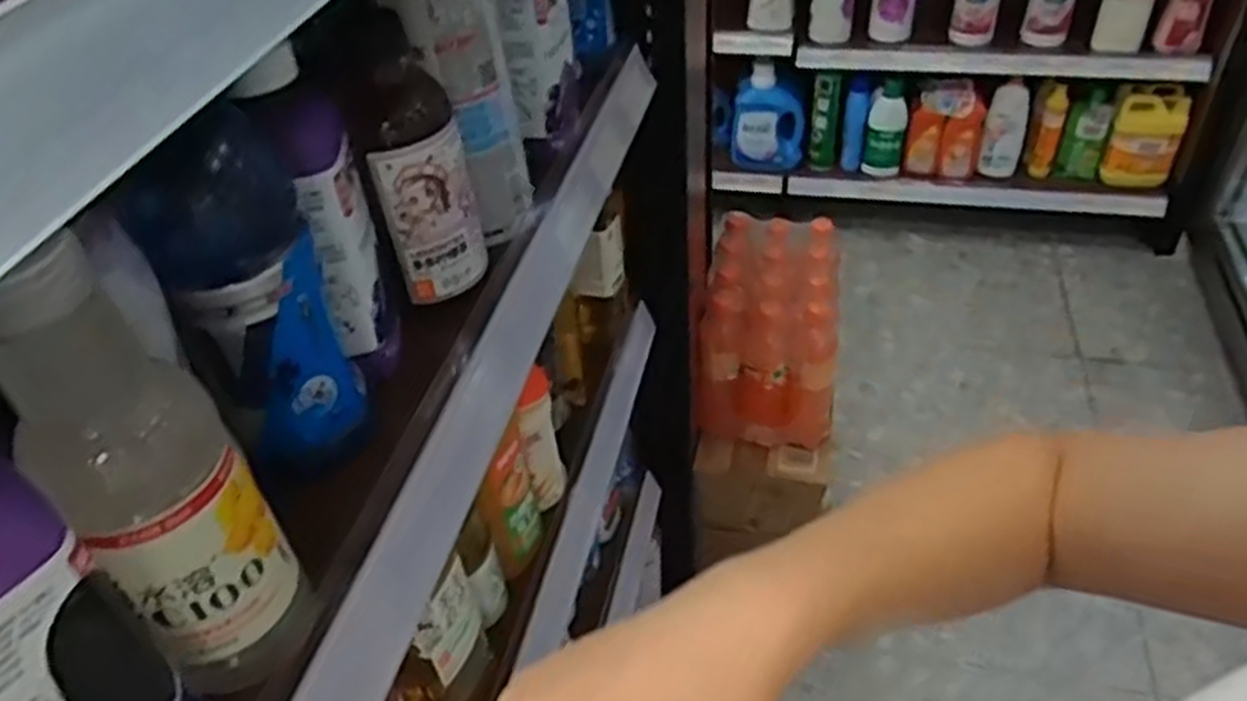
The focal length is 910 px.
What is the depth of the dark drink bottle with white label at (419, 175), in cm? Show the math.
Edges: (363, 12), (465, 291)
Physical span ≈ 16.5 cm
Span in the image = √((465 − 363)² + (291 − 12)²) = 297 px
Distance from the camera = focal length × physical span / span in the image = 910 × 16.5 / 297 = 50.6 cm
